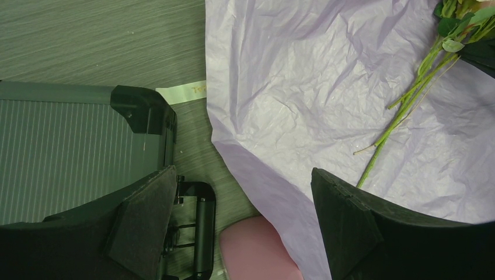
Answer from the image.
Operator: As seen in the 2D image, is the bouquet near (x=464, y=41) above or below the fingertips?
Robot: In the 2D image, the bouquet near (x=464, y=41) is above the fingertips.
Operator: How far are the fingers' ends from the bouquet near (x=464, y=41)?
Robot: I'd put it at 17.3 inches.
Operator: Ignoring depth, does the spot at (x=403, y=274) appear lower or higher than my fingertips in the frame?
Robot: In the frame, the spot at (x=403, y=274) appears lower than the fingertips.
